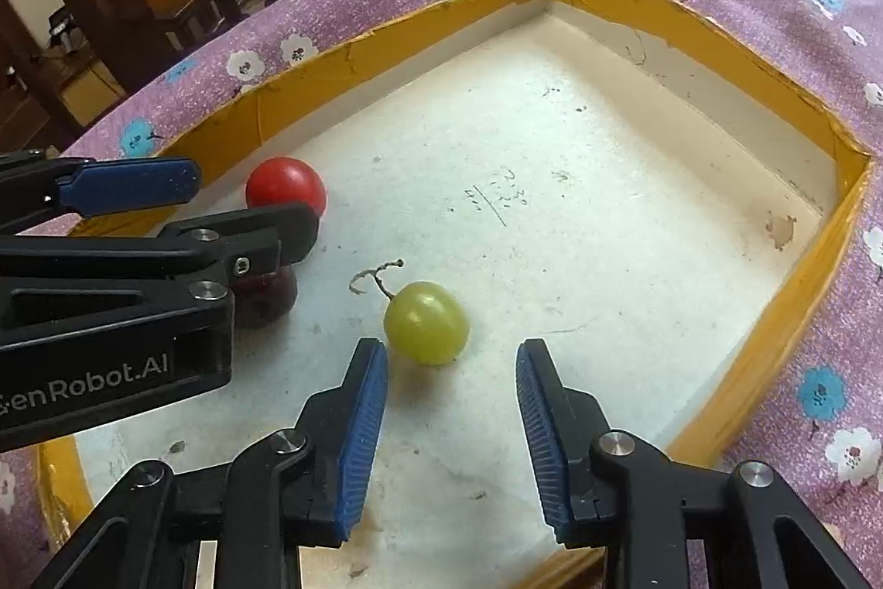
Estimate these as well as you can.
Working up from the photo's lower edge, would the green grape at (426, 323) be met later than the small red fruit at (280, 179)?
no
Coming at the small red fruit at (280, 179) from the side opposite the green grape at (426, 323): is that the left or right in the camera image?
left
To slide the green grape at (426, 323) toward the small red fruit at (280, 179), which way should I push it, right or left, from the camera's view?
left
